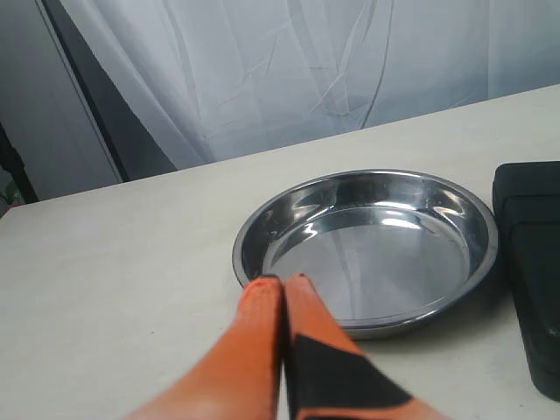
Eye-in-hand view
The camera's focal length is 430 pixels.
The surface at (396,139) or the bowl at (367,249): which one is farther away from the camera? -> The surface at (396,139)
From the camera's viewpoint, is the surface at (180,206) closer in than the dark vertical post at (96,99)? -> Yes
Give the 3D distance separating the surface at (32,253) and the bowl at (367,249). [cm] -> 42.2 cm
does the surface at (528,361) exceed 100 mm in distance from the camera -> Yes
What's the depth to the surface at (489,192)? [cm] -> 45.0 cm
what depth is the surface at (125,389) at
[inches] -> 13.4 in
